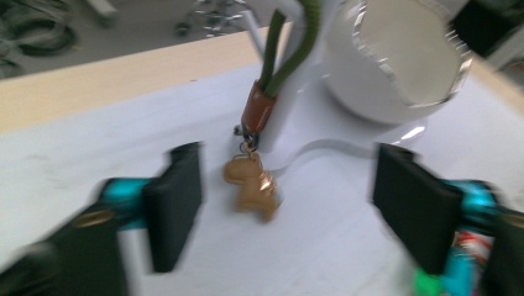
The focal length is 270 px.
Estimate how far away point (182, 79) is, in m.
0.300
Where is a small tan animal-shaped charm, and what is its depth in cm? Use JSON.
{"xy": [245, 174], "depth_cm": 21.3}
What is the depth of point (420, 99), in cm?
27.9
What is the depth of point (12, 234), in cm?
17.2
